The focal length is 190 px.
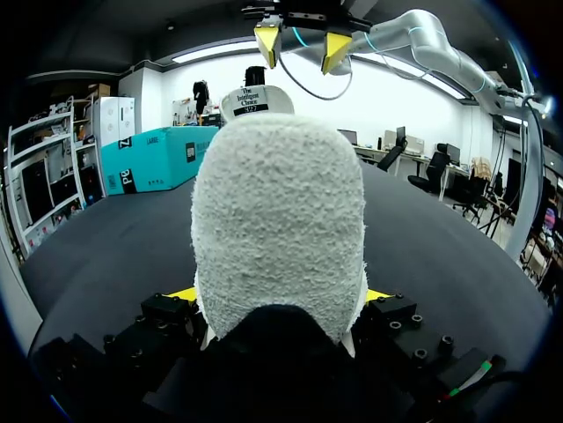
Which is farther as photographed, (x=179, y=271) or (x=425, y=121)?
(x=425, y=121)

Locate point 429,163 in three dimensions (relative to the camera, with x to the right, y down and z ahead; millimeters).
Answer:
(2495, -876, 2255)

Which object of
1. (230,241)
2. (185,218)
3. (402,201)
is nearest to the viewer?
(230,241)

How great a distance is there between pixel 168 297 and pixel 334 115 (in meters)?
3.40

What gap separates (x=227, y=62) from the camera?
96.27 inches

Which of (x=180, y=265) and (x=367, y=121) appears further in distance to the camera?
(x=367, y=121)

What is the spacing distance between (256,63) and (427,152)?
3.88m

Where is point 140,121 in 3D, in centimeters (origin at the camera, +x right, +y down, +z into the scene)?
(-246.4, -167.6, 226.9)

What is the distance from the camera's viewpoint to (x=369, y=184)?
447 mm

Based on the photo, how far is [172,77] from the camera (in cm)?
249.3

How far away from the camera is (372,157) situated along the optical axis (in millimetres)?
2635

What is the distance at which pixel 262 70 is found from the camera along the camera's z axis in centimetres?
181.5

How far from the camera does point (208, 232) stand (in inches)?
2.25

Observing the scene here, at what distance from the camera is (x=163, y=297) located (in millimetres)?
70

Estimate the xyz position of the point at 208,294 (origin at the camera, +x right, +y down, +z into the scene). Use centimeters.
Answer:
(-2.6, 2.9, 6.1)

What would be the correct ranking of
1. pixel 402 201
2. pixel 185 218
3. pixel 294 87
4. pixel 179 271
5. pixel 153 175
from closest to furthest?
1. pixel 179 271
2. pixel 185 218
3. pixel 402 201
4. pixel 153 175
5. pixel 294 87

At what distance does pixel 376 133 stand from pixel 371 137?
12.4cm

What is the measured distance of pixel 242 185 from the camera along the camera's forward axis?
2.09 inches

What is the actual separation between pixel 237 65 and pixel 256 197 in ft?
12.20

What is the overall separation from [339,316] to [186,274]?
14.5 centimetres

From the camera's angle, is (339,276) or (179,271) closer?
(339,276)

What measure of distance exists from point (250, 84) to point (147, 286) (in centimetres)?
240.1

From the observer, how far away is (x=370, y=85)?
2513 millimetres
